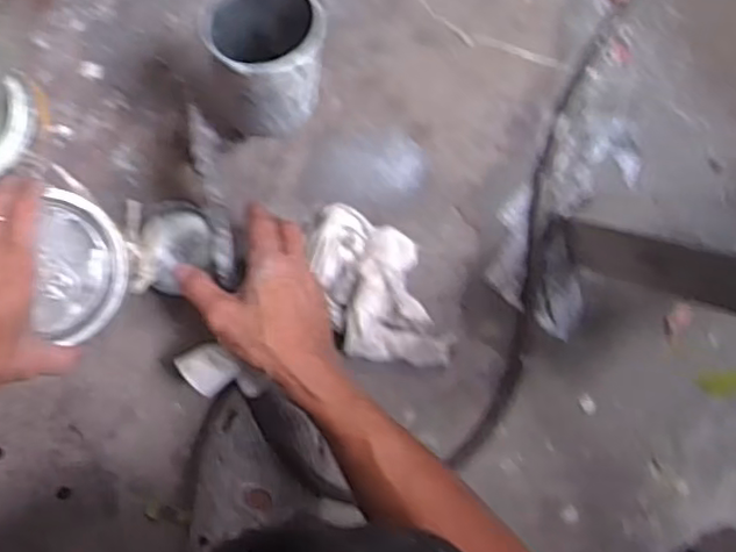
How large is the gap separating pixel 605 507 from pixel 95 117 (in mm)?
615

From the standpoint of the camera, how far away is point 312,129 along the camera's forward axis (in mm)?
658

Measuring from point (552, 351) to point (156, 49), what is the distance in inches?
18.49

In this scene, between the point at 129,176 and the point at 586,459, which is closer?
the point at 129,176

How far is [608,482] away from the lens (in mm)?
789

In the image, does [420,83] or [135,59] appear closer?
[135,59]

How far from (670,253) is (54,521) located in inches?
21.72

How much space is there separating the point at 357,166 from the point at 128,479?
35.3 centimetres

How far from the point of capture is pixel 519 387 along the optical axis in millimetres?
742

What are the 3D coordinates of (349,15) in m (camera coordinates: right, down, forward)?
(-0.018, -0.237, 0.659)

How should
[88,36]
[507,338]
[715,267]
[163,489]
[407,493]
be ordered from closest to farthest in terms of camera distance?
[407,493]
[715,267]
[88,36]
[163,489]
[507,338]

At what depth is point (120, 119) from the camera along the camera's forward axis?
61.4 cm

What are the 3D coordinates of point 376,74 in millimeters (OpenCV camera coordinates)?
(6, -185, 672)

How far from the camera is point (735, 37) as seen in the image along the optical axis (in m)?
0.79

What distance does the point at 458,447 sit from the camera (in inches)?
28.77

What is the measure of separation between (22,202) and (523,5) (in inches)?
20.08

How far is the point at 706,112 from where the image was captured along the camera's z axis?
790 millimetres

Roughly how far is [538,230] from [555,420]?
0.19 meters

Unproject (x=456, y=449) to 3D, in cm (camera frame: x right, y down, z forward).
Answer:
(7.8, 16.1, 73.1)

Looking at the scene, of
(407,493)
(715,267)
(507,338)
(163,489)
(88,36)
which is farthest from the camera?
(507,338)

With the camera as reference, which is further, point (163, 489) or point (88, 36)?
point (163, 489)

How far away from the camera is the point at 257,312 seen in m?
0.52

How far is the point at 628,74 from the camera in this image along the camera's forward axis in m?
0.76
